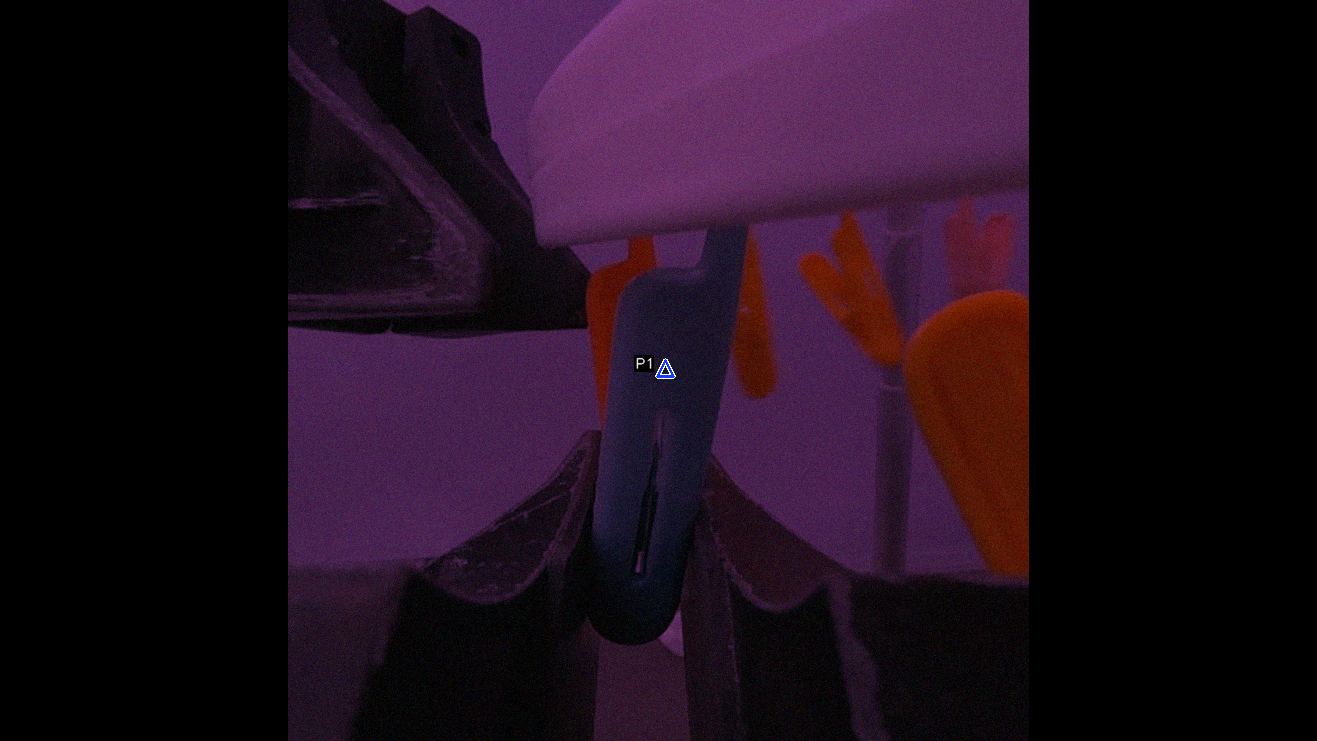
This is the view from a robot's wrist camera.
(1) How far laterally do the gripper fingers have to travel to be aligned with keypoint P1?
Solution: right: 0.4 cm
